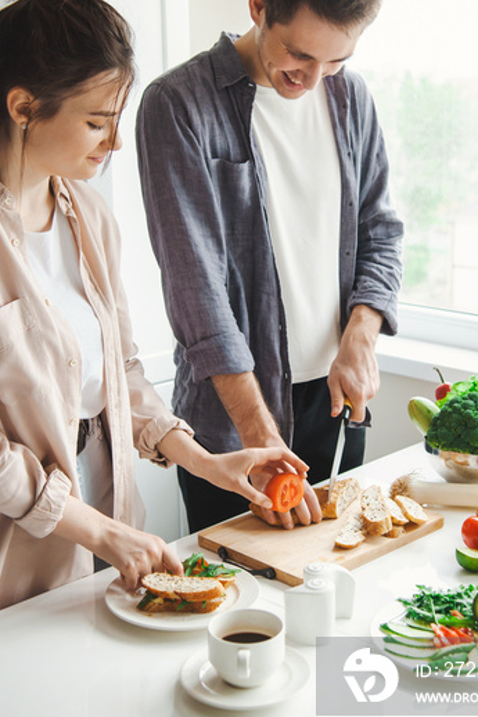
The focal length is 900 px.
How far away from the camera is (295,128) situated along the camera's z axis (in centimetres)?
192

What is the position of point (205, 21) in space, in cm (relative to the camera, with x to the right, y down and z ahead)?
(-11, -108, 281)

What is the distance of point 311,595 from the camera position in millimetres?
1225

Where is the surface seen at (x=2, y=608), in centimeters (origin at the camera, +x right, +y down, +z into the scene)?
(-39, 41, 150)

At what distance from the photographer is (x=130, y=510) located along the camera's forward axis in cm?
167

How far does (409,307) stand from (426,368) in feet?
1.26

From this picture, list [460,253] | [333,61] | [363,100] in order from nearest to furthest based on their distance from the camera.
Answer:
[333,61] → [363,100] → [460,253]

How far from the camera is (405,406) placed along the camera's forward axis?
2682mm

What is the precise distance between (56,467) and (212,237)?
573 mm

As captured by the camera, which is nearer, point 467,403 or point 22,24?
point 22,24

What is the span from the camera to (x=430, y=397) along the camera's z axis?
8.57ft

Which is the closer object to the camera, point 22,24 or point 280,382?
point 22,24

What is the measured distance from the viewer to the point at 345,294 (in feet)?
6.65

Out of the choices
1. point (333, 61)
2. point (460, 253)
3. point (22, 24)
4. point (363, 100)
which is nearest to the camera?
point (22, 24)

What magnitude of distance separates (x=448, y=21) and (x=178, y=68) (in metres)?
1.21

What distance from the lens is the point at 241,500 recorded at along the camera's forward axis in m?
1.87

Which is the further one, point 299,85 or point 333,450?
point 333,450

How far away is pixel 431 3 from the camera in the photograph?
2.69 metres

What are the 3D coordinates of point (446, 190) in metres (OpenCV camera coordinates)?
(0.66, -0.53, 2.79)

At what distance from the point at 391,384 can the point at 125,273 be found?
2.84 feet

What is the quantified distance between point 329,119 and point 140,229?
34.8 inches

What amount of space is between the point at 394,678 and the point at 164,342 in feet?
5.75

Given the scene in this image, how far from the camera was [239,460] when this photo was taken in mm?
1565
